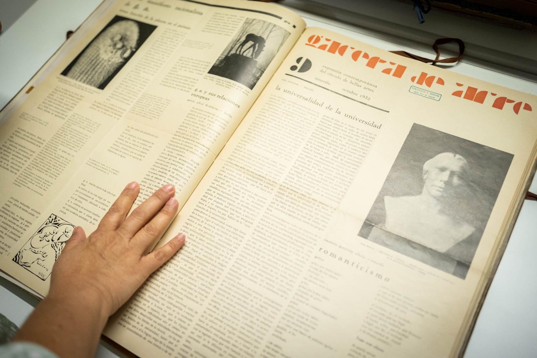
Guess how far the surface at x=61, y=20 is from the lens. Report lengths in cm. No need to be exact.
That's 57 cm.

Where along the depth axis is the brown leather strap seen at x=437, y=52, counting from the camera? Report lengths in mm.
476 mm, roughly.

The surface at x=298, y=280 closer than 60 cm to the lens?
yes

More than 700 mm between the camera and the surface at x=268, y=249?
no

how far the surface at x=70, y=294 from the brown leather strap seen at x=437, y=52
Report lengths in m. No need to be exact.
It comes to 0.50 m.

